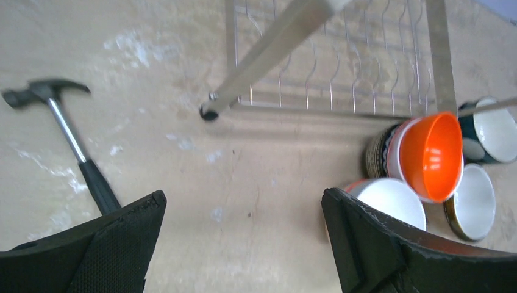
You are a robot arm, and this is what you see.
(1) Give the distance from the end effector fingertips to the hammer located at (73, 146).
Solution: approx 0.209 meters
